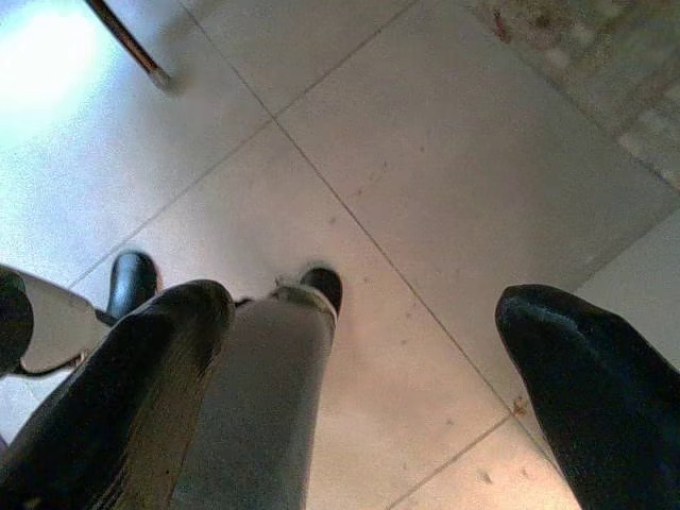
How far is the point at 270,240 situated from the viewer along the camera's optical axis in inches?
25.29

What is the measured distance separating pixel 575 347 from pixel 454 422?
623 millimetres

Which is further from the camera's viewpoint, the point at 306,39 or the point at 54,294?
the point at 306,39

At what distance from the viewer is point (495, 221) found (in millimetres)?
621

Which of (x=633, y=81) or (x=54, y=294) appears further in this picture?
(x=633, y=81)

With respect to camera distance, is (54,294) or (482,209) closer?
(54,294)

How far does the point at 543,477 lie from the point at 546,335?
2.214ft

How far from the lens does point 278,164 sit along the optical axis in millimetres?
641

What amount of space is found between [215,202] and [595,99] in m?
0.565

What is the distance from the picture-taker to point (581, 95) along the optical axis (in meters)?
0.604

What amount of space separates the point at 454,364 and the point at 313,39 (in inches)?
20.37

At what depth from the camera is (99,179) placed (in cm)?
66.3

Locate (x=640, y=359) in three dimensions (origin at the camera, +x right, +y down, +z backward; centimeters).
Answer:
(4.5, 1.6, -6.5)

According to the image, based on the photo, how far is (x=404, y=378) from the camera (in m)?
0.634

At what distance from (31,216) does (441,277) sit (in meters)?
0.639

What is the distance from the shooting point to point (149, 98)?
25.71 inches

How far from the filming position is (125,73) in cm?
65.6

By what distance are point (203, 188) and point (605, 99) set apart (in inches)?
23.24

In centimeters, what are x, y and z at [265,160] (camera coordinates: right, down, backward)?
(-11.0, -13.3, -64.2)

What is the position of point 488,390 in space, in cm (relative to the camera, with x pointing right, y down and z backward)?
(21.8, 20.4, -62.8)

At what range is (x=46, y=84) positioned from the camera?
0.670m
